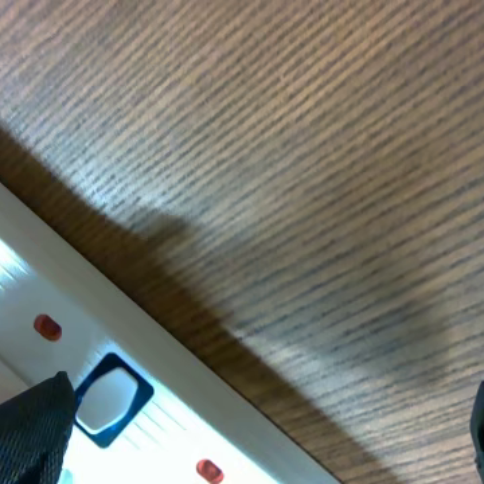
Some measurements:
For the jaws to reach the power strip, they need to travel 0.7 inches to the left, 0.7 inches down and 0.2 inches forward.
